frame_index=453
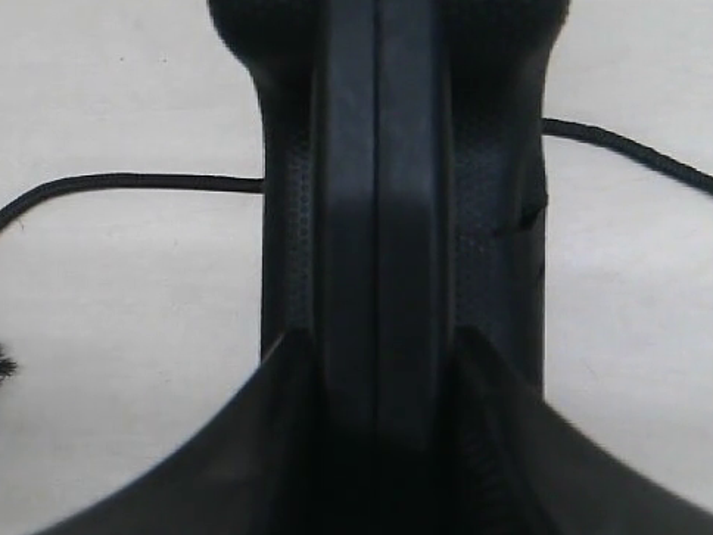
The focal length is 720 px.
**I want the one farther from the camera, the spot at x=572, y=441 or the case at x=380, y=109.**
case at x=380, y=109

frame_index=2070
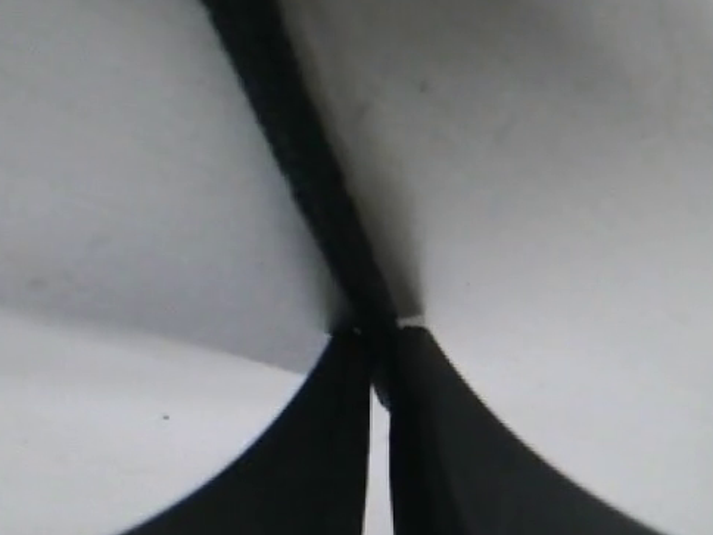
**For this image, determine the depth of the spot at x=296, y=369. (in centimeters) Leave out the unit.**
12

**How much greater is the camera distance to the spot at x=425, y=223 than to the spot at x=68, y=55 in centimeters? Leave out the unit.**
3

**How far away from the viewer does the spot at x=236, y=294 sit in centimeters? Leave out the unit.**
10

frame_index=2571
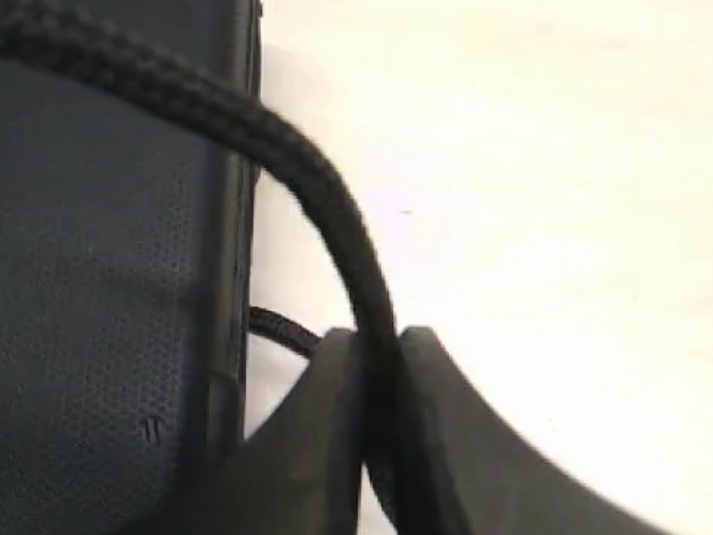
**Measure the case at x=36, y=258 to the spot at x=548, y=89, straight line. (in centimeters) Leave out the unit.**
18

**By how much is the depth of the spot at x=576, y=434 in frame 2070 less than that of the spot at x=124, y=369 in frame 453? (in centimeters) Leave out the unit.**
17

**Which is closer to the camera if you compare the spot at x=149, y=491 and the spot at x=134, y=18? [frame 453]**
spot at x=149, y=491

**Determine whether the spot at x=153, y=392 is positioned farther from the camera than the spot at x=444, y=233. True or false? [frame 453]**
true

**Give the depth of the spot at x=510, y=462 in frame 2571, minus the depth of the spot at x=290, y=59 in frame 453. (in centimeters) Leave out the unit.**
-4

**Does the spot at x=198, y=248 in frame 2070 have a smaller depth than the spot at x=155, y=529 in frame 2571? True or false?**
false

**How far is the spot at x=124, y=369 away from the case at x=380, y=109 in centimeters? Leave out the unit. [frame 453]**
26

